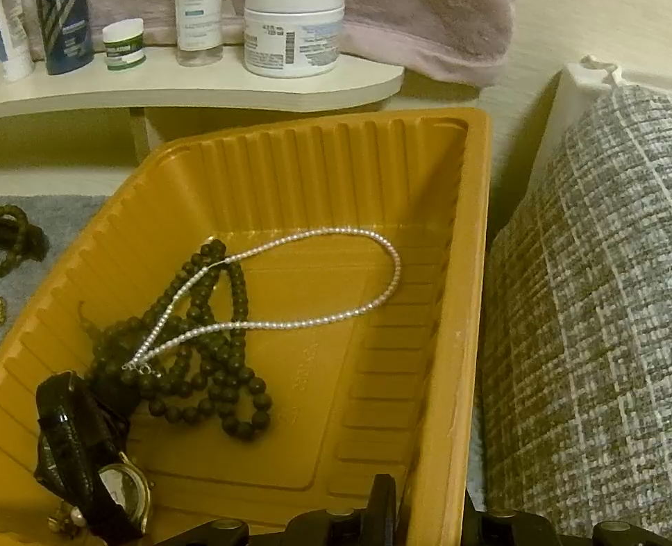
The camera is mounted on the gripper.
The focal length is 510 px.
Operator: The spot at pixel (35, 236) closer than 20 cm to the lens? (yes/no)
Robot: No
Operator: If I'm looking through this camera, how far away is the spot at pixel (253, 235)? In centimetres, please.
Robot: Around 33.2 cm
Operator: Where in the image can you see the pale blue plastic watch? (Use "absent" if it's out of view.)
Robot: absent
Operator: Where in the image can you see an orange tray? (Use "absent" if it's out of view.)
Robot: (455, 330)
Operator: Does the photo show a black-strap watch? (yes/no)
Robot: Yes
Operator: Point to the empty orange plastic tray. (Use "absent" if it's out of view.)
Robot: absent
